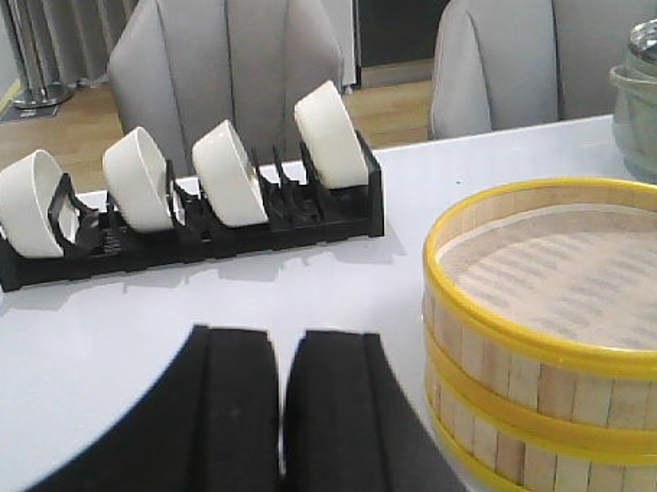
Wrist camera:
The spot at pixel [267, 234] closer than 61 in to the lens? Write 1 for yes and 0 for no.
1
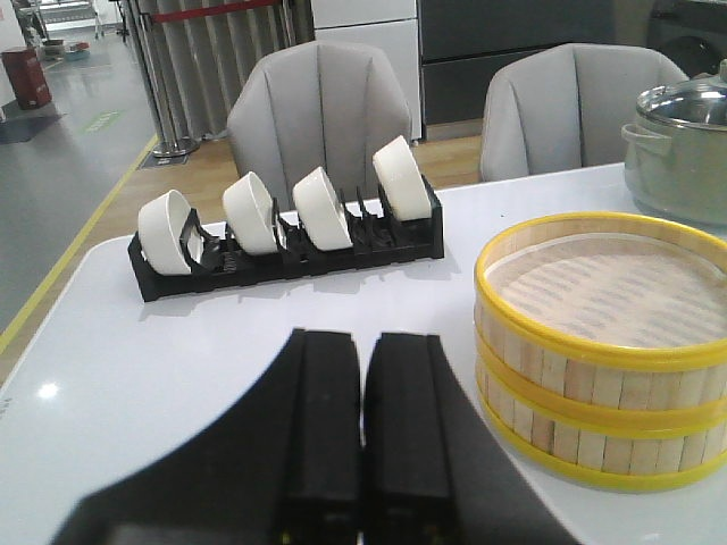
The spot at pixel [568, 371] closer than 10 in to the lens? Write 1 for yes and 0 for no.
0
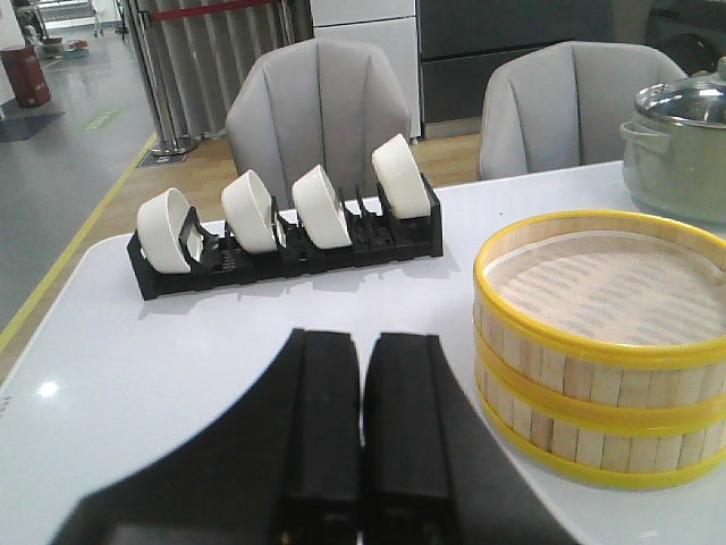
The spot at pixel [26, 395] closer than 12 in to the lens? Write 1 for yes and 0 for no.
0
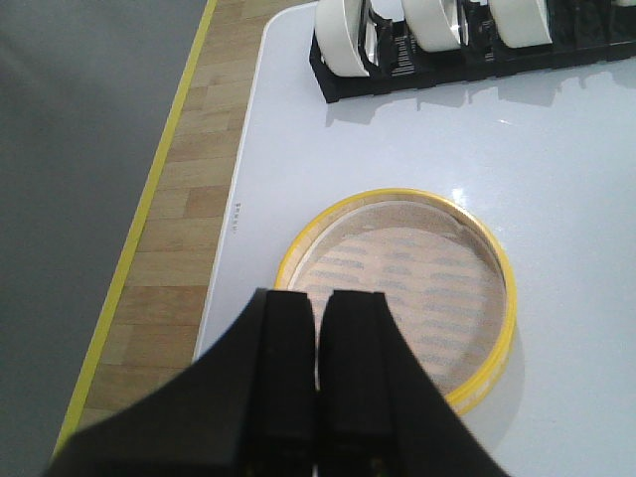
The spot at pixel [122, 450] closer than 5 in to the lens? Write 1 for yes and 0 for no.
1
